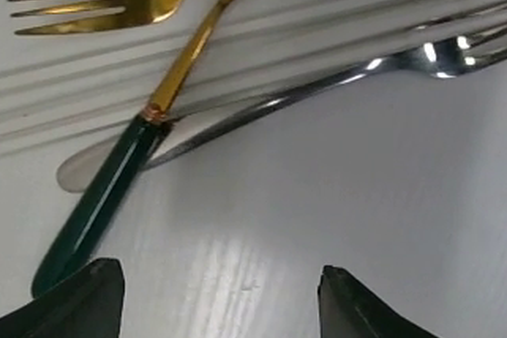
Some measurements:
Prompt: If the camera photo were rotated 180 degrees, which side of the plain silver fork near column 460, row 54 would the dark teal handle near column 78, row 239 appear on: right or left?
Response: right

Prompt: If I nudge the plain silver fork near column 460, row 54 horizontally to increase its separation from the gripper, does it move right or left?
Response: right

Prompt: Which way should the gripper move sideways to back away from the dark teal handle near column 78, row 239, right or left, from the camera's view?
Response: right

Prompt: Suppose the image is mirrored top-to-bottom; is the plain silver fork near column 460, row 54 then positioned lower in it than the dark teal handle near column 78, row 239?
Response: yes

